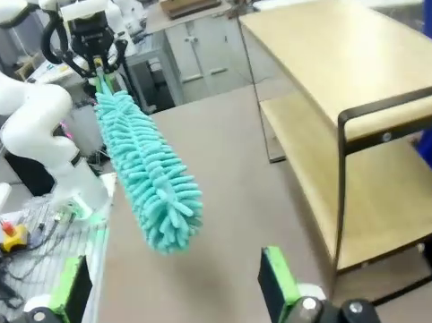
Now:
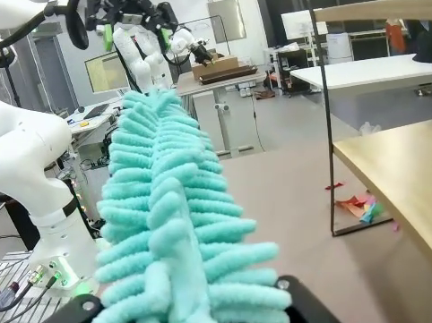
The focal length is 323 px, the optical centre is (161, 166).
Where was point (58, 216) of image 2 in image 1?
[69, 167]
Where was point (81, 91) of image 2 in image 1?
hidden
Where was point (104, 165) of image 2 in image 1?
[88, 104]
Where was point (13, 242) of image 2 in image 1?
[19, 189]
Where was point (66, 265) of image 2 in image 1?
[81, 202]
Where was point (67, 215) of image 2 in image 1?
[74, 164]
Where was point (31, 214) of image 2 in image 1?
[48, 168]
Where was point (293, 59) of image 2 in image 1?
out of view
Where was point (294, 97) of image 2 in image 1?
hidden
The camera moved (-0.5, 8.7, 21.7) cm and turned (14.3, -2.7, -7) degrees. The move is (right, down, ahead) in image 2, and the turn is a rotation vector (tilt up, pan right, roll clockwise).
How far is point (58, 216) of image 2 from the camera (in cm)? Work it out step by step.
Same point in image 1: (69, 167)
Lens distortion: too large to triangulate
Depth ≈ 69.8 cm
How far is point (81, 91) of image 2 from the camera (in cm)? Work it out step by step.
Same point in image 1: hidden, so can't triangulate
Depth ≈ 630.9 cm
